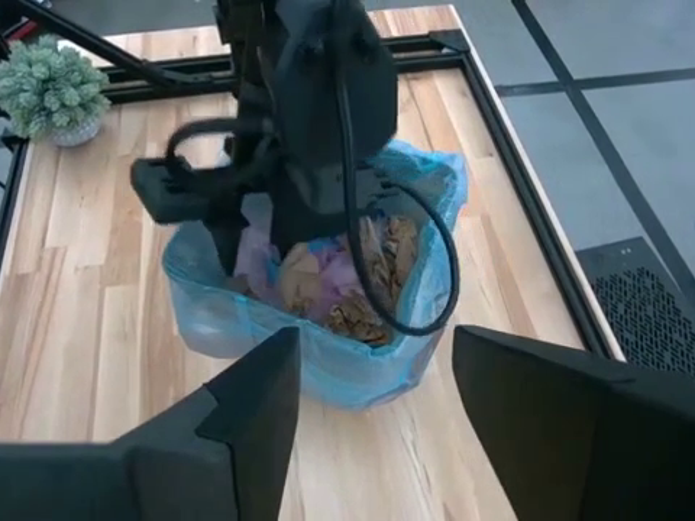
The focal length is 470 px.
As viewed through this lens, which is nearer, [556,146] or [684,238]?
[684,238]

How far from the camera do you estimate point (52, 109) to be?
615 mm

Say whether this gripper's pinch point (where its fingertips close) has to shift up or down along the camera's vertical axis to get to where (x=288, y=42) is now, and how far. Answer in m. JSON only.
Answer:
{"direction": "up", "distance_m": 0.116}

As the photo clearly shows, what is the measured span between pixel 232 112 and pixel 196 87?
77 millimetres

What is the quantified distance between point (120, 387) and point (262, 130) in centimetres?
38.9

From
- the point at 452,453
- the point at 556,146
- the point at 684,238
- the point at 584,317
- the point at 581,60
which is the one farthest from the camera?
the point at 581,60

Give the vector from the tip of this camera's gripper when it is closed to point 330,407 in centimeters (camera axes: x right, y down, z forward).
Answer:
(-2.6, 14.8, 42.3)

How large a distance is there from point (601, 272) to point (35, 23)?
1.066m

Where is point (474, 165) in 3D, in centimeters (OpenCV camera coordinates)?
(19.2, -14.4, 72.2)

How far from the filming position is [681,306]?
916 millimetres

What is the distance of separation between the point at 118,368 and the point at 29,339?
0.122 metres

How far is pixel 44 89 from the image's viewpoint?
0.616m

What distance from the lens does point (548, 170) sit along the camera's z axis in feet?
6.122

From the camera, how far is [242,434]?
0.206 feet

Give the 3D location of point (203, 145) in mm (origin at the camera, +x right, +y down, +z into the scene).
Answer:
(-226, -180, 726)

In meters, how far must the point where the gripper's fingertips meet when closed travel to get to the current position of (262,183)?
0.231

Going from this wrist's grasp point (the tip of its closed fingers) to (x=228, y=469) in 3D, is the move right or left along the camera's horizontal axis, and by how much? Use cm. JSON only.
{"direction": "left", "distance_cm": 2.2}

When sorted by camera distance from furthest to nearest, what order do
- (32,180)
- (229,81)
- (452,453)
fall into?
1. (229,81)
2. (32,180)
3. (452,453)

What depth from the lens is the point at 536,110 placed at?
2049mm

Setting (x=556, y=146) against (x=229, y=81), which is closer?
(x=229, y=81)

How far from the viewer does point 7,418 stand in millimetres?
510

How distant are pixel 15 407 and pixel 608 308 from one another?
3.157 ft

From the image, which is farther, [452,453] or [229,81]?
[229,81]

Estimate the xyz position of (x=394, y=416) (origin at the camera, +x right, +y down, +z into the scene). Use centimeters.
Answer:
(5.3, 17.6, 53.0)

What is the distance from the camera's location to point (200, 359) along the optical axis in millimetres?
554

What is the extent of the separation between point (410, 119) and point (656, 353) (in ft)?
2.024

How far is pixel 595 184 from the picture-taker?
183.6 cm
